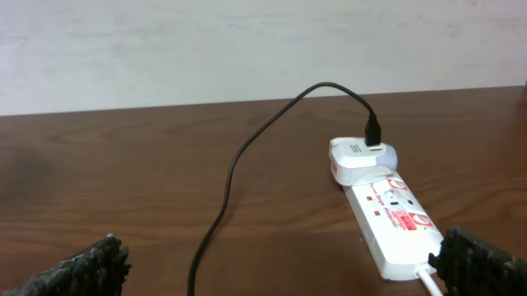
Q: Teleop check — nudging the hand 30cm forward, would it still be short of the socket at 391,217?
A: no
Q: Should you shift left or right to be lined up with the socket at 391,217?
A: right
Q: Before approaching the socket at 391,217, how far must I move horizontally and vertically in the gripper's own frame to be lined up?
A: 11.3cm right, 11.5cm down
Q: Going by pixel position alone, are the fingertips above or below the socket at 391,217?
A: below
